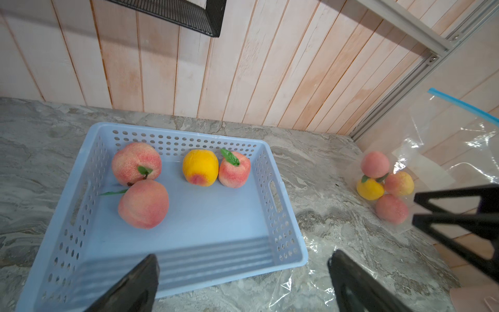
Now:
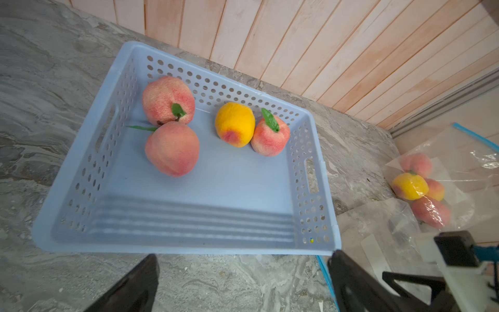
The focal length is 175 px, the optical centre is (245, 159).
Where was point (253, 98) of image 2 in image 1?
[213, 142]
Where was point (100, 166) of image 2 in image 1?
[78, 236]
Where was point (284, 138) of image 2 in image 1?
[245, 169]
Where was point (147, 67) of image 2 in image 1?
[114, 139]
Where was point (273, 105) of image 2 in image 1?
[231, 143]
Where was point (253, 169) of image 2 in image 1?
[224, 203]
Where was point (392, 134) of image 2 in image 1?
[353, 138]
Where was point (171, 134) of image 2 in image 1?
[138, 193]
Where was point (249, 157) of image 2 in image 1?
[218, 193]
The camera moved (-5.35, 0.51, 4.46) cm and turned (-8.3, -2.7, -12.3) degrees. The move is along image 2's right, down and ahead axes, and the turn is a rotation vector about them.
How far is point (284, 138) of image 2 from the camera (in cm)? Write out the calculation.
Match in image 1: (245, 169)
Lens distortion: small
With the camera's turn undone = (245, 169) rotated by (8.3, 2.7, 12.3) degrees = (254, 144)
Shift in x = 254 − 284 = -30 px
Pixels from centre = 254 − 245 = 9 px
Depth = (focal length × move right − pixels from centre × move ahead) / shift = (175 × (-5.35) − 9 × 4.46) / (-30) = (-936.25 − 40.14) / (-30) = -976.39 / (-30) = 32.5 cm
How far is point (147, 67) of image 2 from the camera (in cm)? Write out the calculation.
Match in image 1: (114, 139)
Lens distortion: small, but non-square pixels can throw off triangulation
Estimated depth ≈ 27.6 cm
